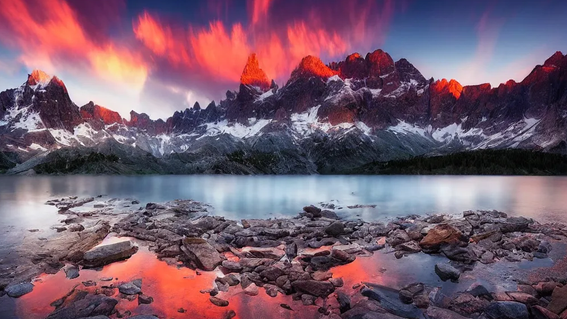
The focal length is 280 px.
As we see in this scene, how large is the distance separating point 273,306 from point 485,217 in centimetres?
3393

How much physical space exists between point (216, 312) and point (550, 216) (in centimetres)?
4604

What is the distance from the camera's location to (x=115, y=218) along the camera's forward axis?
3621 cm

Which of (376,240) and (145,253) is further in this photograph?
(376,240)

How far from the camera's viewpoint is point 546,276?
16.1m

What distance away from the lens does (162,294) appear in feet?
49.0

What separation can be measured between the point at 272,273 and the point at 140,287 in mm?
7383

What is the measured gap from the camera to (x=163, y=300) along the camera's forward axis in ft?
46.9

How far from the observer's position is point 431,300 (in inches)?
543

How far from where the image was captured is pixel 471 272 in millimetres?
17563

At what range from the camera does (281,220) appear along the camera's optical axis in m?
34.6

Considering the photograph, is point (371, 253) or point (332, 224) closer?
point (371, 253)

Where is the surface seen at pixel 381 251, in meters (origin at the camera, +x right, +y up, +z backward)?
(7.82, -7.44, -22.18)

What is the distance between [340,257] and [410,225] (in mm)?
14158

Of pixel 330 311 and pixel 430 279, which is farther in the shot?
pixel 430 279

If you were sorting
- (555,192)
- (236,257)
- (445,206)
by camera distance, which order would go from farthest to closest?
(555,192) > (445,206) > (236,257)

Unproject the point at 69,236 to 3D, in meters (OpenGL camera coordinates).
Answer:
(-19.47, -7.03, -25.21)

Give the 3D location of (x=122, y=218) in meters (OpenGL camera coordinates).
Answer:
(-20.59, -7.62, -35.36)

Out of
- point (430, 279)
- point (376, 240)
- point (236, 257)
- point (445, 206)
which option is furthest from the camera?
point (445, 206)

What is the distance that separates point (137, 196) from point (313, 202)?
148 feet

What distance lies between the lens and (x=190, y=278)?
17.1 meters

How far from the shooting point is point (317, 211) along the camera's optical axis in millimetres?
38554

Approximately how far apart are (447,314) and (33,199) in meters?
75.6
